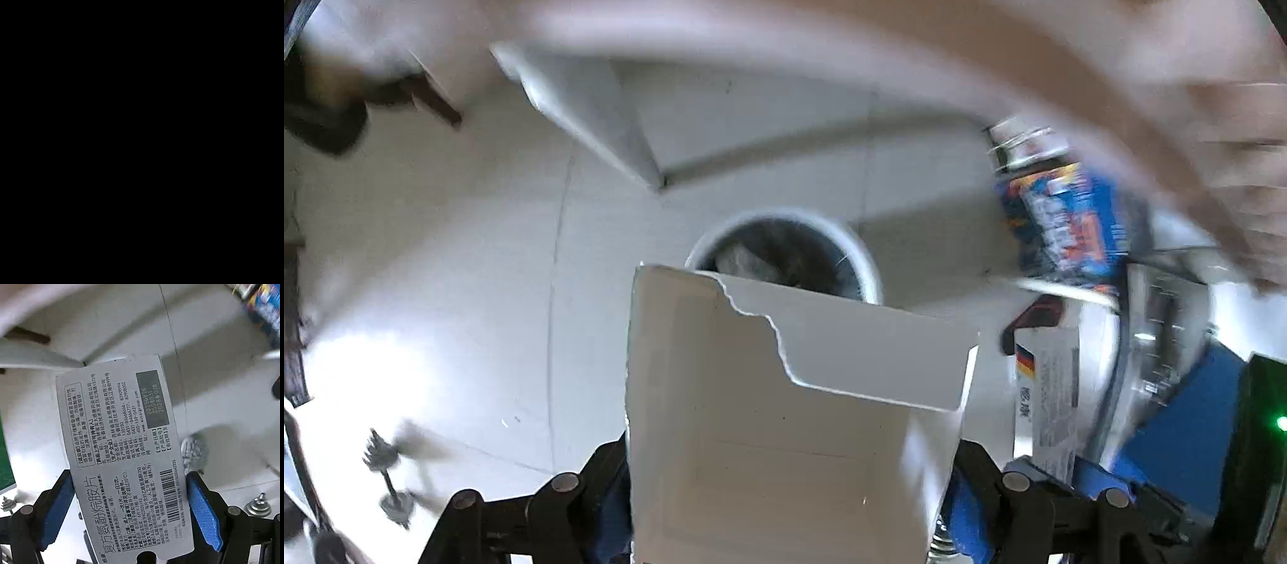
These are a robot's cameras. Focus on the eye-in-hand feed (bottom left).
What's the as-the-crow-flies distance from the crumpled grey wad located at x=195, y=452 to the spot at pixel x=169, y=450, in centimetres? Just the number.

58.7

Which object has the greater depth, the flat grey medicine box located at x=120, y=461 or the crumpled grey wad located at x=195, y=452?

crumpled grey wad

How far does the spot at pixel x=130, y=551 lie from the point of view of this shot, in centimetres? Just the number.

11.3

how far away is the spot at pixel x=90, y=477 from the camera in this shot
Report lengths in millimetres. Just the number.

112

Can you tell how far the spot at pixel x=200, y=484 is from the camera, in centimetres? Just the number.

10.5

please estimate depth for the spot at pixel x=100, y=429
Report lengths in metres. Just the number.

0.115

